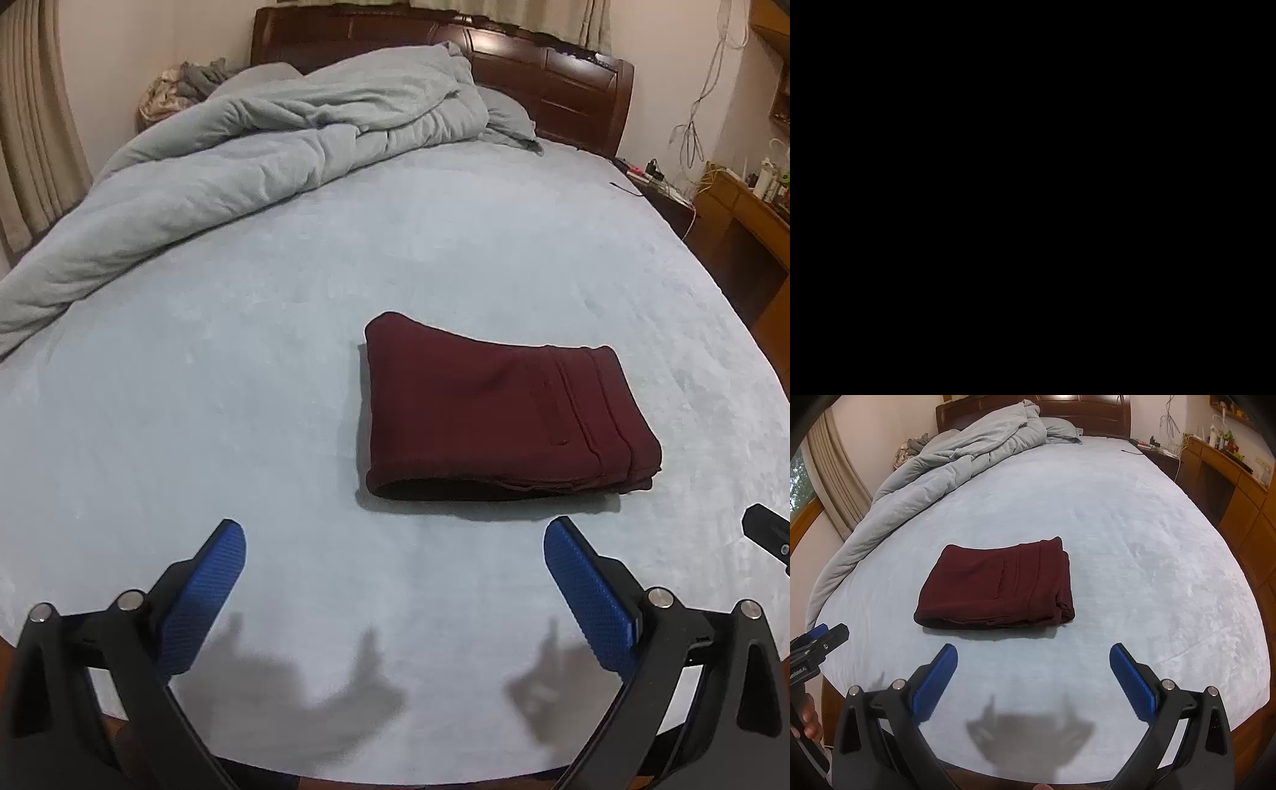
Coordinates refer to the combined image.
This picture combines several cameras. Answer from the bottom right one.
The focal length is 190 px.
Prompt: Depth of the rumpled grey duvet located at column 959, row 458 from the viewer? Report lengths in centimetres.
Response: 67

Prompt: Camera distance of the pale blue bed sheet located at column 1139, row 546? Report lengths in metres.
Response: 0.38

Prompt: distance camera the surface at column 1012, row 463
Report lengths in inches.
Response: 30

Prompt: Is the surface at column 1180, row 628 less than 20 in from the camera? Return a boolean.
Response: True

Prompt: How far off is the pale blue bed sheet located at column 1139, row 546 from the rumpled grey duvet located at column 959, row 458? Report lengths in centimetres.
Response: 86

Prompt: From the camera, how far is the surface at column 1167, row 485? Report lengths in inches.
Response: 22

